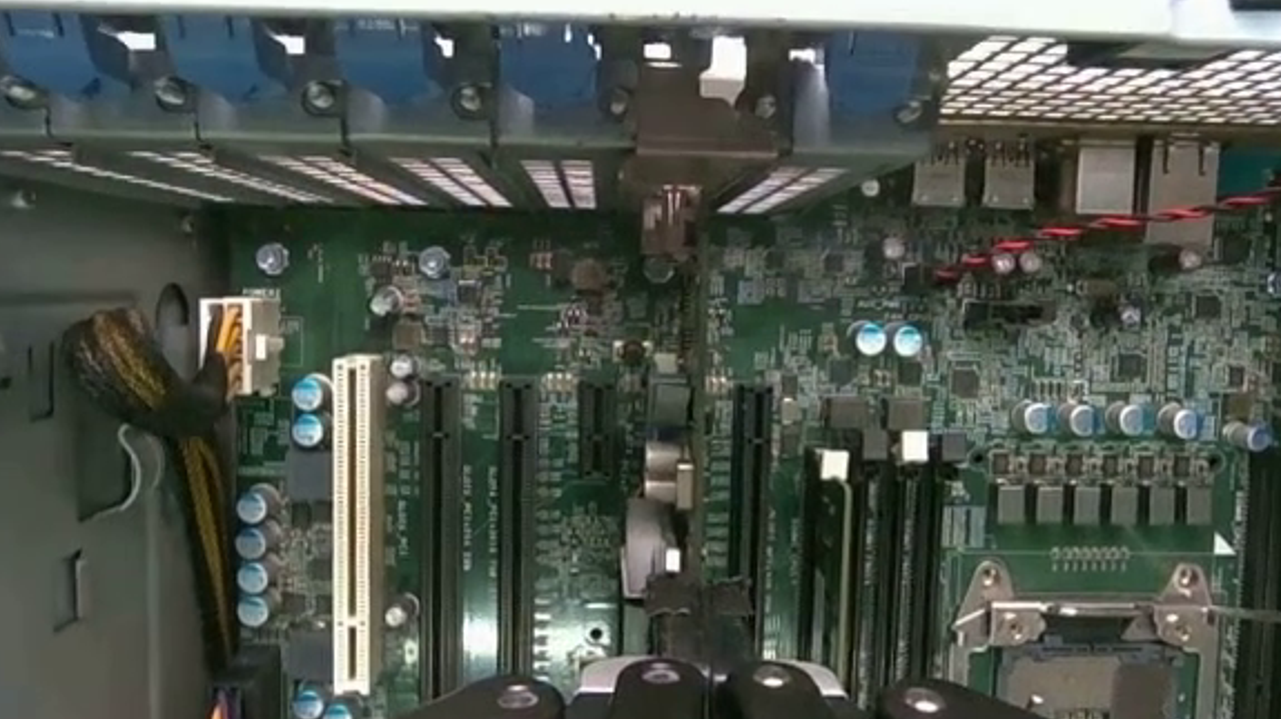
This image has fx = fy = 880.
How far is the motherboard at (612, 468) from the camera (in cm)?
24.0
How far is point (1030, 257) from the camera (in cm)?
22.2
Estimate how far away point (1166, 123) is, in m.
0.20
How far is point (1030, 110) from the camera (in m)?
0.19
